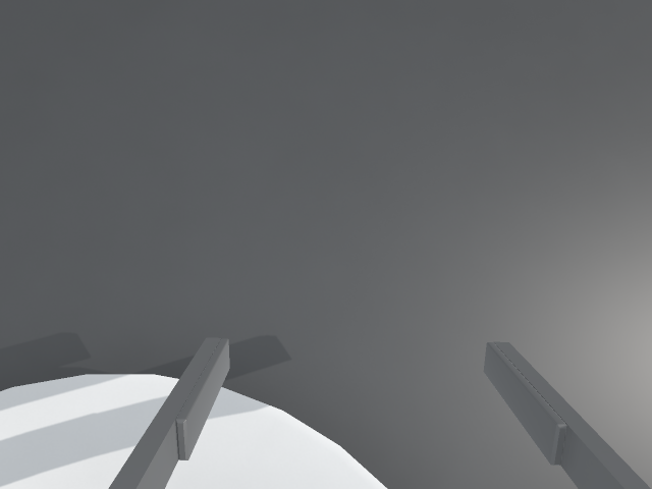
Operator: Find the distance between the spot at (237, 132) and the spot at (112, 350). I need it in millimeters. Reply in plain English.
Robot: Best guess: 103 millimetres.
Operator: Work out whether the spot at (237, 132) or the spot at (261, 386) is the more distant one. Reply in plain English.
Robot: The spot at (237, 132) lies farther out.
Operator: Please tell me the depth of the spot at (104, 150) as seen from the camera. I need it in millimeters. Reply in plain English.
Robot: Somewhere near 174 millimetres.
